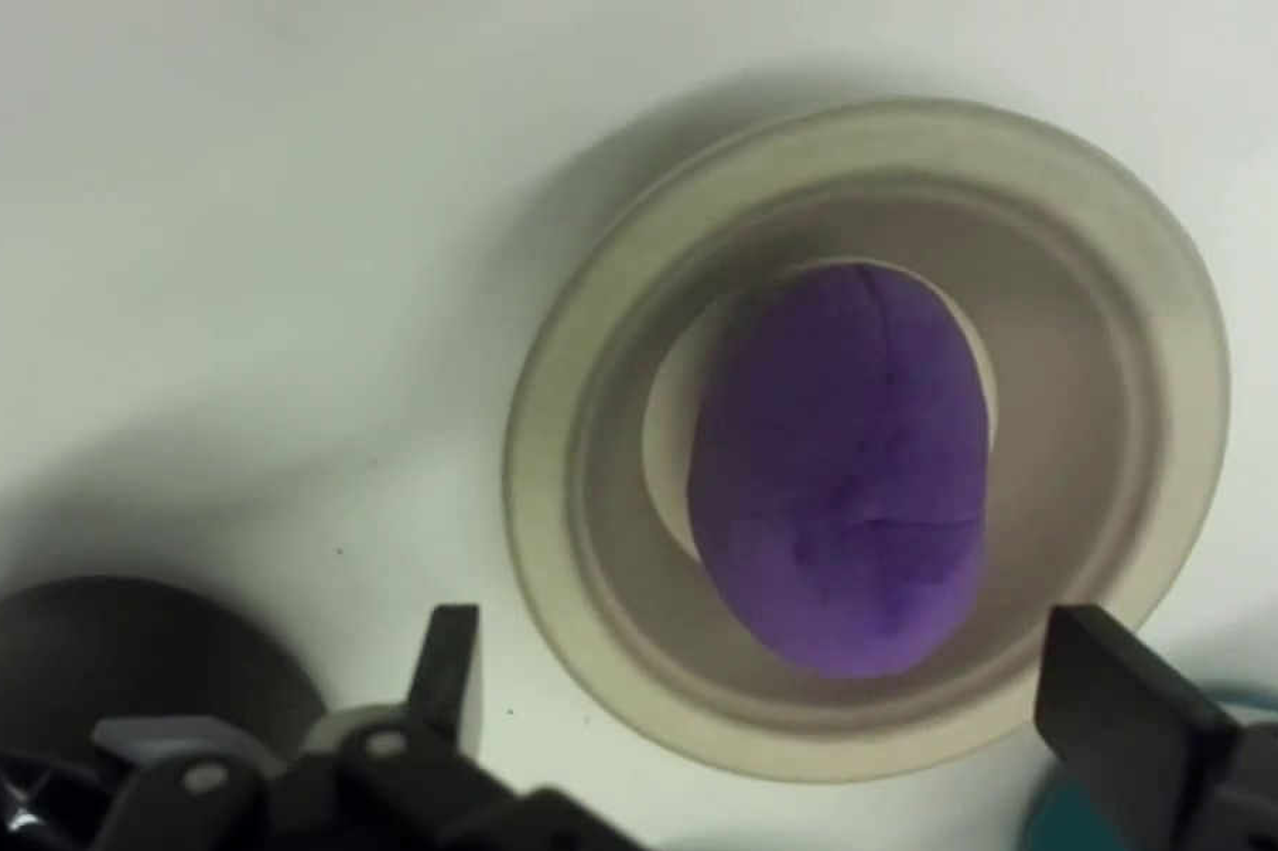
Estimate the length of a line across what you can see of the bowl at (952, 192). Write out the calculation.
Physical span: about 16.0 cm
Edge pixels: (577, 678), (1145, 190)
Span in pixels = sqrt((1145 - 577)^2 + (678 - 190)^2) = 749 px
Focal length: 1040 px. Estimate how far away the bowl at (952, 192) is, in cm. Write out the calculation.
Distance = focal length * physical span / span in pixels = 1040 * 16.0 / 749 = 22.2 cm
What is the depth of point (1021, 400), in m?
0.25
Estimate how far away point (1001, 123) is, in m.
0.20
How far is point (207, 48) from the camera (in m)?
0.22
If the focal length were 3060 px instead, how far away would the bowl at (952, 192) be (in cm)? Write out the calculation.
Distance = focal length * physical span / span in pixels = 3060 * 16.0 / 749 = 65.4 cm
